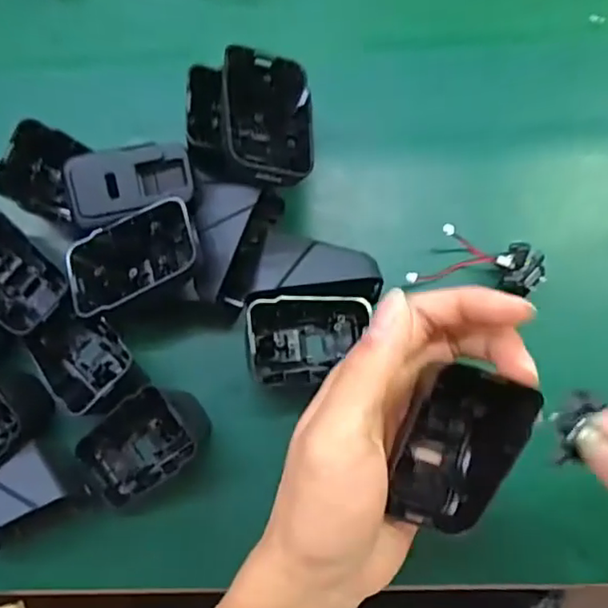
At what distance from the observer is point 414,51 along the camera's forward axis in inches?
48.10

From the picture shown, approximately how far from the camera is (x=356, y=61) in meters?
1.251

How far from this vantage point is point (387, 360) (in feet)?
0.693

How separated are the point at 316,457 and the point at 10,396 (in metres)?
0.183

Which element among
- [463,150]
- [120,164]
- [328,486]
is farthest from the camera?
[463,150]

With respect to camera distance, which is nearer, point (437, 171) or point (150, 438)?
point (150, 438)

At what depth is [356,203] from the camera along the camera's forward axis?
1.314 m

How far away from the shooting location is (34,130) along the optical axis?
1.032 ft

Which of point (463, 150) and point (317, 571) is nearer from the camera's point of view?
point (317, 571)

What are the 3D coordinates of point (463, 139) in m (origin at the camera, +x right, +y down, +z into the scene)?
(0.317, -0.325, 1.287)

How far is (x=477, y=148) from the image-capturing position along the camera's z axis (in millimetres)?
1294

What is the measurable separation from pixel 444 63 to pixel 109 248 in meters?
1.060

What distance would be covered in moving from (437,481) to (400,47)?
44.03 inches

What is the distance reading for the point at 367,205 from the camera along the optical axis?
1.326 metres

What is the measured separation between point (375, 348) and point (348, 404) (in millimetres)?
22

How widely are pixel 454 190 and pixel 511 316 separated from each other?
114.7cm

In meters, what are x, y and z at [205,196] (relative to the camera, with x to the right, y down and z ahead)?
(-0.051, -0.054, 0.318)

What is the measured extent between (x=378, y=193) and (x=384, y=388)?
114.4 cm

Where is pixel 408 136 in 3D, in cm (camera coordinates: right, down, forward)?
(21.4, -34.3, 132.4)

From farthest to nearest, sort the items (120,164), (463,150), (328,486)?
1. (463,150)
2. (120,164)
3. (328,486)

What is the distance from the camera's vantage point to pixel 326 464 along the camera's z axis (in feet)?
0.677

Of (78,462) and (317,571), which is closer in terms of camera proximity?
(317,571)

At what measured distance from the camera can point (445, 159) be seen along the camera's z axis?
133.5 cm
